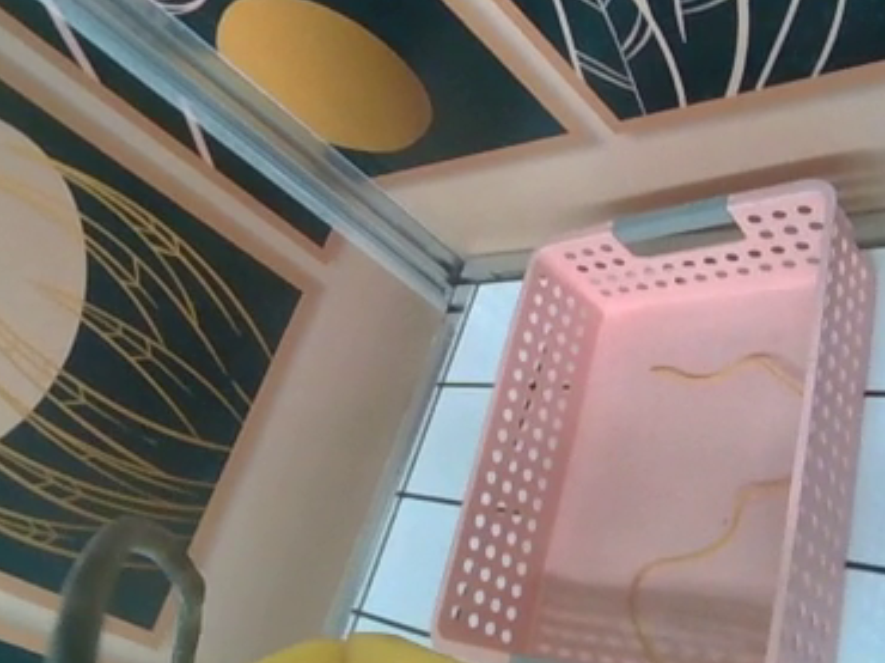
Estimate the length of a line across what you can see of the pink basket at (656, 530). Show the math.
True span: about 21.7 cm
Edges: (489, 418), (855, 457)
Span in pixels = sqrt((855 - 489)^2 + (457 - 418)^2) = 368 px
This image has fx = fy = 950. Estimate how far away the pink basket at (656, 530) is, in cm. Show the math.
Distance = focal length * true span / span in pixels = 950 * 21.7 / 368 = 56.0 cm
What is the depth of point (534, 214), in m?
0.775
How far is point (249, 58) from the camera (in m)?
0.726
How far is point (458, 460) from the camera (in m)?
0.743
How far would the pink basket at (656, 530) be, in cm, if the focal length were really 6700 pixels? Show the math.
Distance = focal length * true span / span in pixels = 6700 * 21.7 / 368 = 395.1 cm
